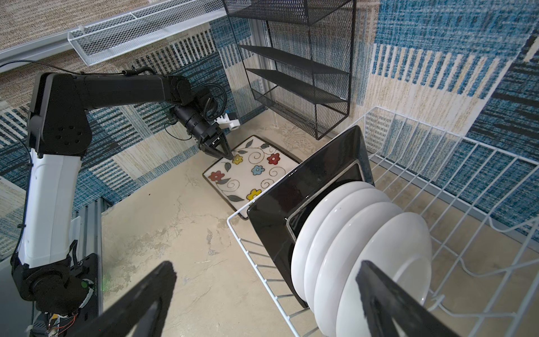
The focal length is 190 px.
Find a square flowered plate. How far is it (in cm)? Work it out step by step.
Position in the image: (240, 177)
Endpoints: (219, 192), (277, 147)
Size in pixels = sqrt((277 - 219)^2 + (192 - 147)^2) = 73 px
Physical size: about 21.4 cm
Depth = focal length * physical size / size in pixels = 190 * 21.4 / 73 = 55.7 cm
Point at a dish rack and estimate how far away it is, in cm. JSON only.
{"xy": [474, 179], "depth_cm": 37.9}
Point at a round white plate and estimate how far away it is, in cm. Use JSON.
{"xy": [337, 194], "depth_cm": 25.8}
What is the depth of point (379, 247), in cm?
21.2
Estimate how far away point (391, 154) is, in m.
0.502
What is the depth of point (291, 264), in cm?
26.9
